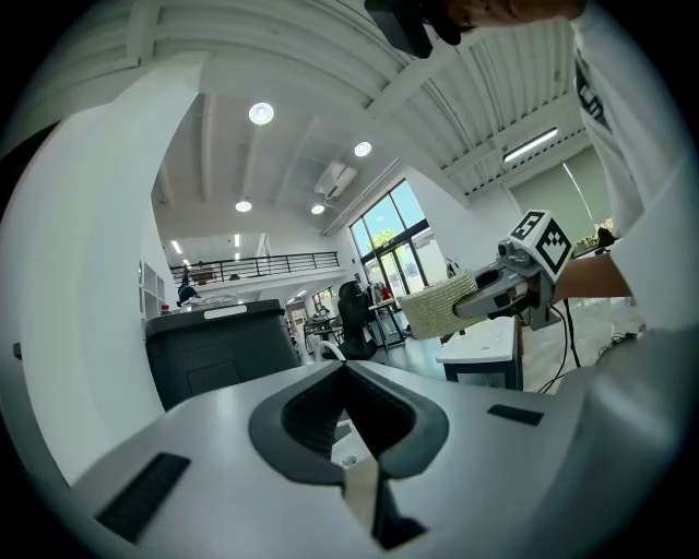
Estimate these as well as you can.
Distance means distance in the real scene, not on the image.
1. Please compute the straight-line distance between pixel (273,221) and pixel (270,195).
0.96 m
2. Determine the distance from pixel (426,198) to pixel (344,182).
2.82 m
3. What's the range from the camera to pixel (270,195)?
5.28 m
